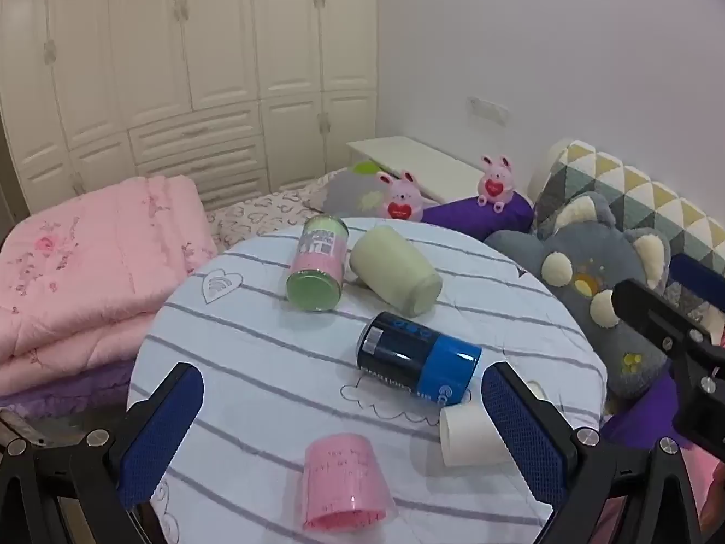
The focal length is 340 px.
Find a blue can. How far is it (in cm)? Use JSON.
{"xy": [416, 358], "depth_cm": 28.4}
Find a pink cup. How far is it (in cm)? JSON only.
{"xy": [346, 495], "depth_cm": 18.4}
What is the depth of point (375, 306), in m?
0.415
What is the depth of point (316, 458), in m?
0.217
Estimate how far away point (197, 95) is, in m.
1.572
